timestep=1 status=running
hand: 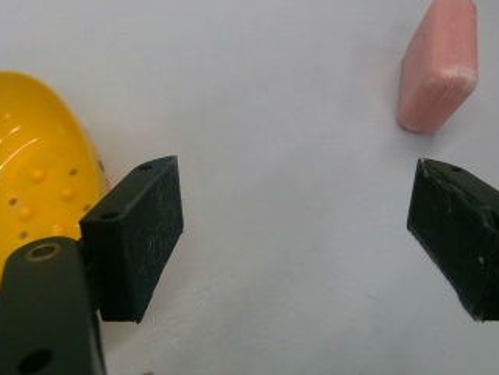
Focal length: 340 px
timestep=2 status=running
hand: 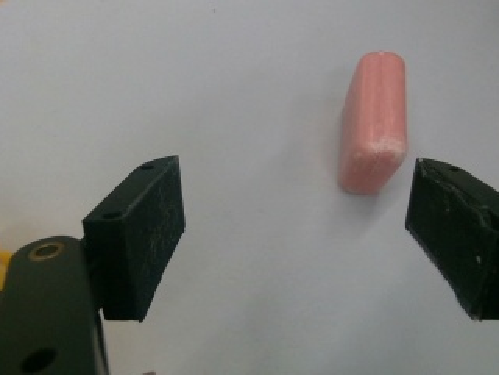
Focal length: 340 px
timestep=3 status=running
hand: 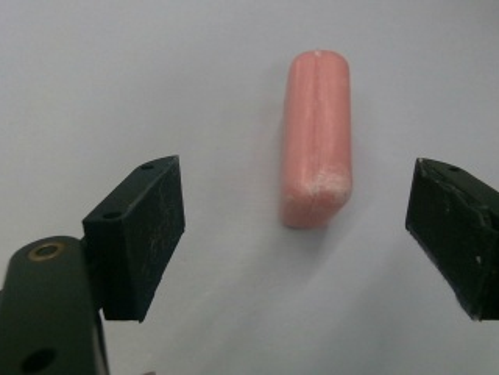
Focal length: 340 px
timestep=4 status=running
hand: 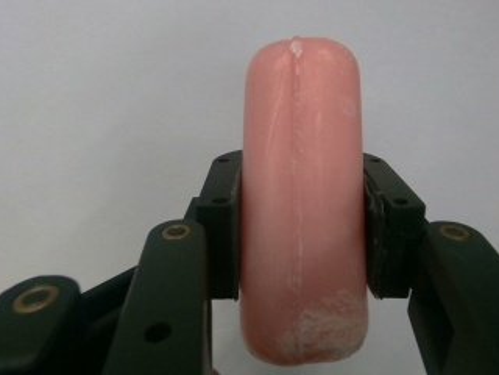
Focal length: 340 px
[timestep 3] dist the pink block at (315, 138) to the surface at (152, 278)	87 millimeters.
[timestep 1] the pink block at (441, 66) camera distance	181 millimeters.
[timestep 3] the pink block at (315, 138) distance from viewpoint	141 millimeters.
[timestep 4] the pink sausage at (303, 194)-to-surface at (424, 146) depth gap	101 millimeters.
